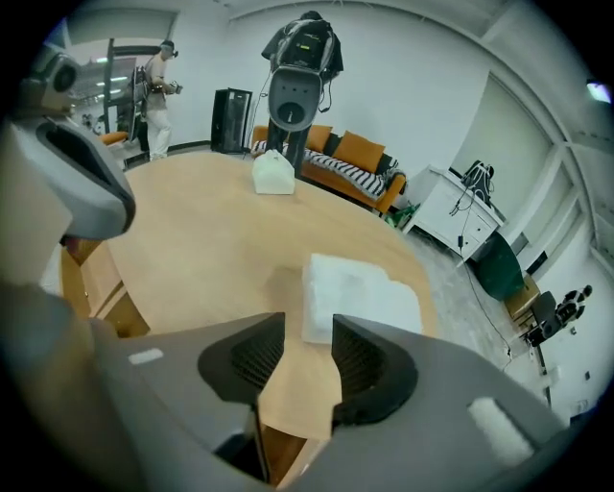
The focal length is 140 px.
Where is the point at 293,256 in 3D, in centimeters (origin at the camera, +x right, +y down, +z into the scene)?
(-2.6, 1.7, 22.2)

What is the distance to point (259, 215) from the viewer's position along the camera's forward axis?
0.888 ft

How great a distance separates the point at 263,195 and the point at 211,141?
2885mm

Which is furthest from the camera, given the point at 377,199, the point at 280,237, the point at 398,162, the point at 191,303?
the point at 398,162

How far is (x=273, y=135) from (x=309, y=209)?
1.073 metres

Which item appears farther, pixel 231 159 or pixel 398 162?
pixel 398 162

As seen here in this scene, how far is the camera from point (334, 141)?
1.563 m

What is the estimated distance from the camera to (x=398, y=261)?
290 millimetres

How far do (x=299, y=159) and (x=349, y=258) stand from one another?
3.485 feet

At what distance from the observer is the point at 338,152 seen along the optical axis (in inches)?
58.94

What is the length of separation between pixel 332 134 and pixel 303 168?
0.723 meters

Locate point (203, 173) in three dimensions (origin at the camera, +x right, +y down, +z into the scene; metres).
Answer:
(-0.315, -0.212, 0.349)

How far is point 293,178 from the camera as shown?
13.10 inches

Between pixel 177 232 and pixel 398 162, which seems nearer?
pixel 177 232

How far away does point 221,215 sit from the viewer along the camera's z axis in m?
0.242

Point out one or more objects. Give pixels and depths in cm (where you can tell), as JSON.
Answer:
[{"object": "pack", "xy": [360, 293]}, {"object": "white pouch", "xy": [273, 176], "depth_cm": 31.3}, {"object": "stand", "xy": [302, 87]}, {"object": "orange sofa", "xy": [334, 180], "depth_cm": 130.7}]

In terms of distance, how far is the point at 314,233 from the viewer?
277 mm

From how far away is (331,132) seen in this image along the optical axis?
1.576 m
